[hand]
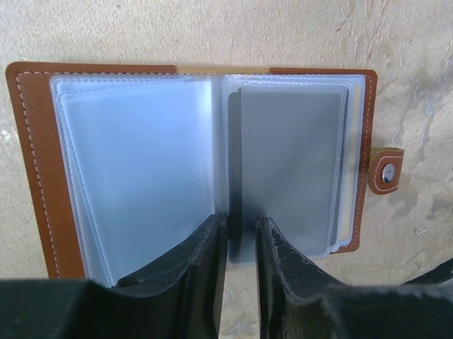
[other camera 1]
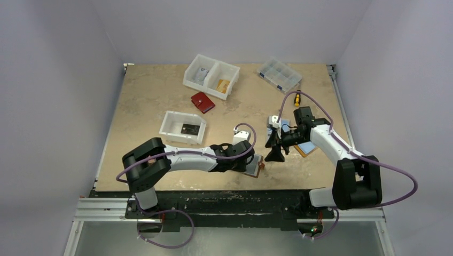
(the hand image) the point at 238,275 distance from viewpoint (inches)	6.7
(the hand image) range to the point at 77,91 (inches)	5.1
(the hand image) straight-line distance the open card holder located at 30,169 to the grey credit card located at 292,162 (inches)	4.6
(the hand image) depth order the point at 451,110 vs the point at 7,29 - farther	point at 451,110
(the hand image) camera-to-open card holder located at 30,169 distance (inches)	5.4
